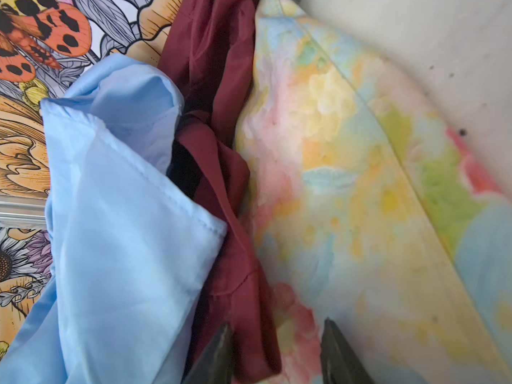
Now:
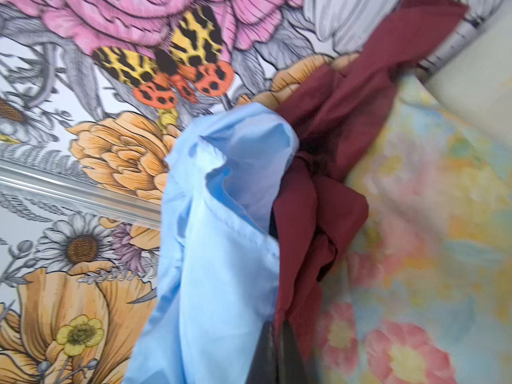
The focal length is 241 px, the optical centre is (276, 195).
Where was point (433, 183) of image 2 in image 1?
[288, 106]
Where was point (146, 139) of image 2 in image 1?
[23, 125]
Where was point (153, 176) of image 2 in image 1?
hidden
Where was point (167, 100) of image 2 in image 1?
[21, 69]
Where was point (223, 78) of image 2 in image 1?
[76, 28]
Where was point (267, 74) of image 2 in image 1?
[129, 17]
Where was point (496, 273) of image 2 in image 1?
[348, 199]
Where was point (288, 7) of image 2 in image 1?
out of view
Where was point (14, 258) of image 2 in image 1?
out of view
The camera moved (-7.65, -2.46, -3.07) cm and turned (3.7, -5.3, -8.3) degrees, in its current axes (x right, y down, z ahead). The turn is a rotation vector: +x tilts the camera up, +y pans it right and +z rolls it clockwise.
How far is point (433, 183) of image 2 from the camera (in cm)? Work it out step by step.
Match in image 1: (288, 106)
Lens distortion: small
With the camera's turn undone = (288, 106) rotated by (-3.7, 5.3, 8.3) degrees = (321, 127)
Shift in x = 321 - 433 = -112 px
Pixels from centre = 321 - 276 = 45 px
Depth = (focal length * move right - pixels from centre * move ahead) / shift = (241 * (-7.65) - 45 * (-3.07)) / (-112) = (-1843.65 - (-138.15)) / (-112) = -1705.5 / (-112) = 15.2 cm
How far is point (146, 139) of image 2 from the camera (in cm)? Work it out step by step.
Match in image 1: (23, 125)
Lens distortion: small
With the camera's turn undone = (23, 125) rotated by (-3.7, 5.3, 8.3) degrees = (80, 116)
Shift in x = 80 - 146 = -66 px
Pixels from centre = 80 - 276 = -196 px
Depth = (focal length * move right - pixels from centre * move ahead) / shift = (241 * (-7.65) - (-196) * (-3.07)) / (-66) = (-1843.65 - 601.72) / (-66) = -2445.37 / (-66) = 37.1 cm
